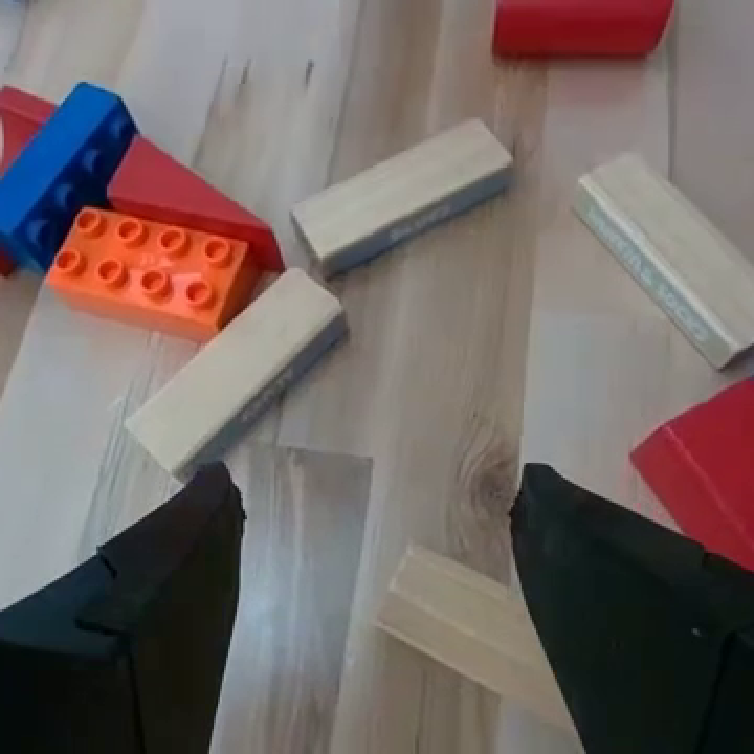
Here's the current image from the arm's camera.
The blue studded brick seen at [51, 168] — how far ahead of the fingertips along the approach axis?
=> Approximately 14.6 centimetres
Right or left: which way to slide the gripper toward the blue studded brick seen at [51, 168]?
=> Left
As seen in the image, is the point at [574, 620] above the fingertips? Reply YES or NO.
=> NO
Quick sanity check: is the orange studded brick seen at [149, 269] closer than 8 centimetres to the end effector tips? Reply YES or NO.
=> NO
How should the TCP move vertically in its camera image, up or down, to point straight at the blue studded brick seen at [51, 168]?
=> Up
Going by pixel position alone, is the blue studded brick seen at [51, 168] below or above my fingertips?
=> Above
